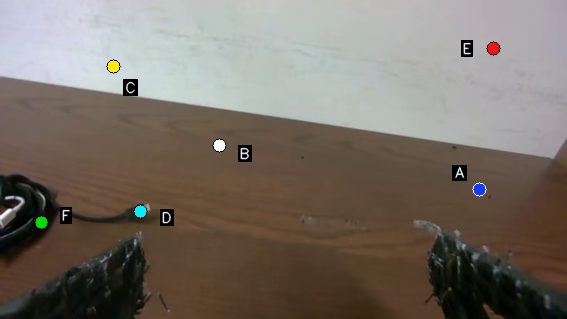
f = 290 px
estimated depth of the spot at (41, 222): 11.4 in
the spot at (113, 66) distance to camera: 23.1 in
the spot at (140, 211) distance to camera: 12.5 in
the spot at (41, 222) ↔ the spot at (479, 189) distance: 23.8 in
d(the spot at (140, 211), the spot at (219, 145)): 7.6 in
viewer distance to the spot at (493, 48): 21.1 in
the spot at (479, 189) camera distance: 18.7 in
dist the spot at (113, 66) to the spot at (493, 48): 29.4 in
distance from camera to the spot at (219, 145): 19.1 in
